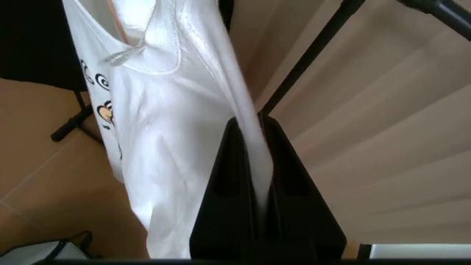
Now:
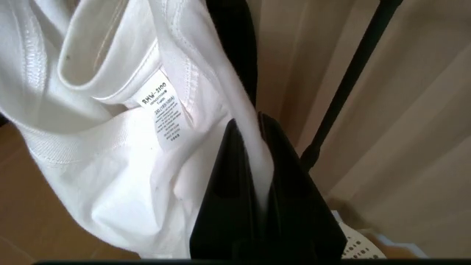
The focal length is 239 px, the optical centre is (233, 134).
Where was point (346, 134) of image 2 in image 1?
[296, 107]
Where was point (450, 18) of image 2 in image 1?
[401, 29]
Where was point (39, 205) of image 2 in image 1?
out of view
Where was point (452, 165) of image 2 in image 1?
[368, 150]
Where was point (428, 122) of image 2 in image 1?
[361, 113]
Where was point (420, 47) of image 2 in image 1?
[373, 47]
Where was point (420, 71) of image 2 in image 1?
[367, 68]
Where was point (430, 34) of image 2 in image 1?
[383, 37]
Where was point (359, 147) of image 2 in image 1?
[303, 121]
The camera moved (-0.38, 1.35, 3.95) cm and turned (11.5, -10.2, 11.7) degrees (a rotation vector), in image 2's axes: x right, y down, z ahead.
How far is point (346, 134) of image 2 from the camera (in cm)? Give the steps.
Match in image 1: (296, 107)
Lens distortion: small
Corrected for the turn = (296, 107) rotated by (-11.5, 10.2, -11.7) degrees = (341, 137)
Parallax in x = 341 − 346 = -5 px, too small to triangulate
Depth ≈ 80.6 cm
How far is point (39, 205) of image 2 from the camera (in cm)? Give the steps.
Match in image 1: out of view, so can't triangulate
Depth ≈ 115.0 cm
